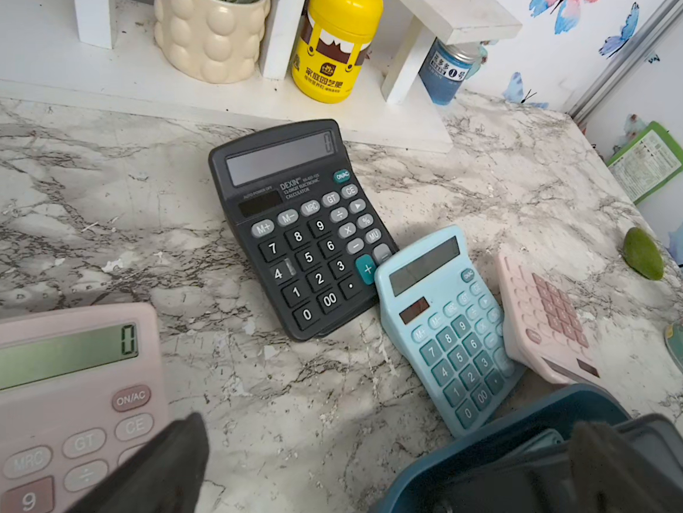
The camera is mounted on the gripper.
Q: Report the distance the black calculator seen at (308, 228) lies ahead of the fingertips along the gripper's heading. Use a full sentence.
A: Along the gripper's pointing direction, the black calculator seen at (308, 228) lies ahead of the fingertips by 21.1 cm.
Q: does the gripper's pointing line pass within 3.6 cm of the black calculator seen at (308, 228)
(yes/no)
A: No.
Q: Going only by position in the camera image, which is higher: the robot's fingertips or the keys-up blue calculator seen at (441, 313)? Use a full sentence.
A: In the camera image, the keys-up blue calculator seen at (441, 313) appears higher than the robot's fingertips.
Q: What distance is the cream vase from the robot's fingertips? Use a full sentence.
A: The straight-line distance between the gripper tips and the cream vase is 36.8 cm.
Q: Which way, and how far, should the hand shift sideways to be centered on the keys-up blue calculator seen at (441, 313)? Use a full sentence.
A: To be in line with the keys-up blue calculator seen at (441, 313), the fingertips should slide 4.8 cm to the right.
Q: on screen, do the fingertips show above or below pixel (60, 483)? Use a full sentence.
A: The fingertips appear above pixel (60, 483) in the photo.
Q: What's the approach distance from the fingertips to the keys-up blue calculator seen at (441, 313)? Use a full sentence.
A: Depth-wise, along the approach, the keys-up blue calculator seen at (441, 313) lies in front of the fingers by 20.8 cm.
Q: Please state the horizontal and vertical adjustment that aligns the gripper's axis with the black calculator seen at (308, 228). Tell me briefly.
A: It's 6.1 cm to the left and 6.0 cm down.
